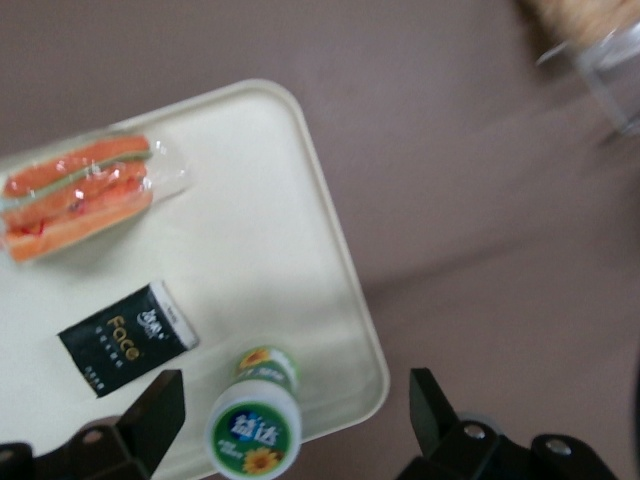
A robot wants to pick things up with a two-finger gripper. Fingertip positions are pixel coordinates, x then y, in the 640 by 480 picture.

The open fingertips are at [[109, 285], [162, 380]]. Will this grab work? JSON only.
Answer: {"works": true}

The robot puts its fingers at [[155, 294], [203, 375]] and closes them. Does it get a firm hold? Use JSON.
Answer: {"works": false, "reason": "finger_hits_object"}

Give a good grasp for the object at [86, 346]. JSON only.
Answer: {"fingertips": [[109, 288], [162, 376]]}

